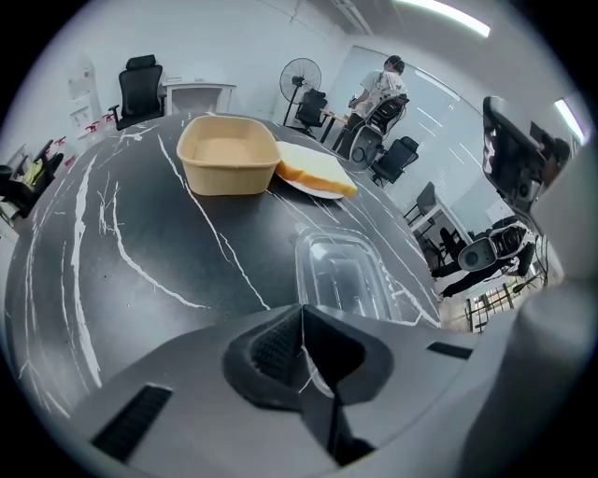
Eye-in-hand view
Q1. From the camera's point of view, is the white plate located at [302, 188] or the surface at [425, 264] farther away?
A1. surface at [425, 264]

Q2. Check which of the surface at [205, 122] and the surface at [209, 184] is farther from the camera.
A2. surface at [205, 122]

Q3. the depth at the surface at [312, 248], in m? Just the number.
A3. 0.153

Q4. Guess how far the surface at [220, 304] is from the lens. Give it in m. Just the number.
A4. 0.093

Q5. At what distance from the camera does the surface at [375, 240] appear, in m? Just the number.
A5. 0.207

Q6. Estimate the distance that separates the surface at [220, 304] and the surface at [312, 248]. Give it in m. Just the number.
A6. 0.103

